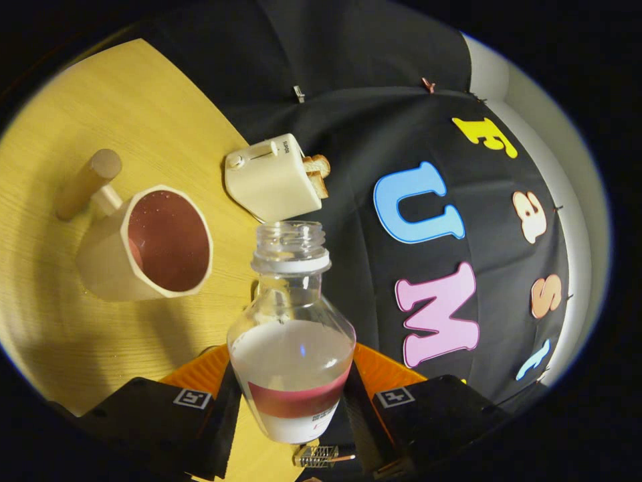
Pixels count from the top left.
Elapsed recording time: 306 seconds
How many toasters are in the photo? There is one toaster.
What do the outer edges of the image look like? Dark and rounded, like a fisheye view
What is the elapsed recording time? 306 seconds
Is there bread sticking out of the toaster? Yes
If I'm looking through this camera, how far away is the bottle located at column 290, row 347? 8.1 centimeters.
